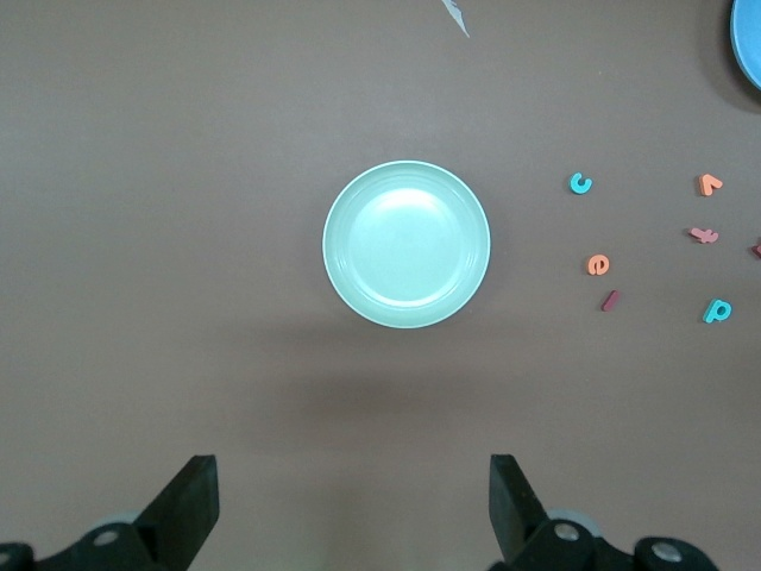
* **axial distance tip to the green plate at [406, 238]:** 40.2 centimetres.
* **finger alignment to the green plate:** Right 3.6 centimetres, up 9.0 centimetres.
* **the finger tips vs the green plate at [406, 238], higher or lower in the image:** Lower.
